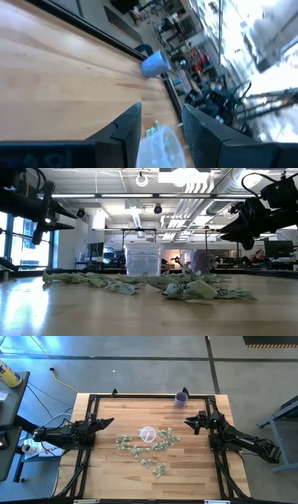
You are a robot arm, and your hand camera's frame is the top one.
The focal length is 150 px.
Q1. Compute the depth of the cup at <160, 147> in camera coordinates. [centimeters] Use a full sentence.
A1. The z-distance from the camera to the cup at <160, 147> is 30.3 centimeters.

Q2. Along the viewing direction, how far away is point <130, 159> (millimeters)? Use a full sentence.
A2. Along the camera's viewing axis, point <130, 159> is 73 millimeters out.

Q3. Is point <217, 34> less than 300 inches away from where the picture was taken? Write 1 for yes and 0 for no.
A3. 1

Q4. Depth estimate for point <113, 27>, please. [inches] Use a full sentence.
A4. Relative to the camera, point <113, 27> sits at a depth of 116.8 inches.

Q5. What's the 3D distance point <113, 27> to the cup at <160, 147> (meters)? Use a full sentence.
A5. In the real scene, point <113, 27> and the cup at <160, 147> are separated by 3.043 meters, point to point.

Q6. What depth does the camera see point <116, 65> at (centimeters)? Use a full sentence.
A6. The camera sees point <116, 65> at a depth of 44.7 centimeters.

